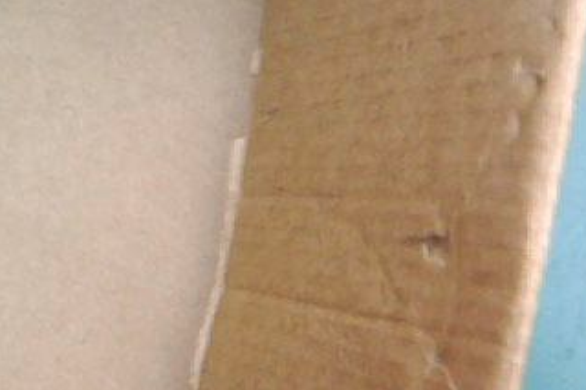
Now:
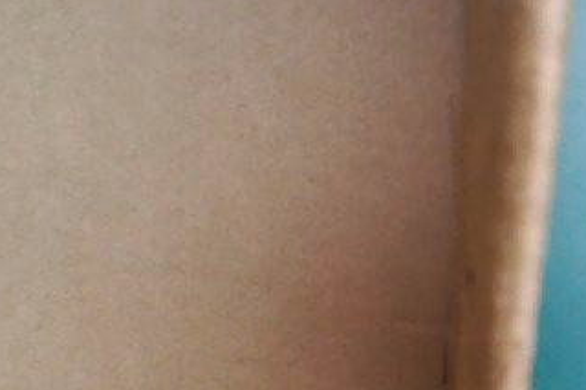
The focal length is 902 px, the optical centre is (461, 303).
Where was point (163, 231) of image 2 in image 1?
[150, 296]
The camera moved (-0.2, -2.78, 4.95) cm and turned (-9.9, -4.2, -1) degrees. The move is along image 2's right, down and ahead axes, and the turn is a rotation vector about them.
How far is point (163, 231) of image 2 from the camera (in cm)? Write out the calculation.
Same point in image 1: (150, 296)
Lens distortion: small
With the camera's turn undone = (150, 296) rotated by (9.9, 4.2, 1) degrees = (219, 135)
Shift in y = 135 - 231 = -96 px
Pixels from centre = 135 - 303 = -168 px
Depth = (focal length · move down - pixels from centre · move ahead) / shift = (902 · (-2.78) - (-168) · 4.95) / (-96) = (-2507.56 - (-831.6)) / (-96) = -1675.96 / (-96) = 17.5 cm
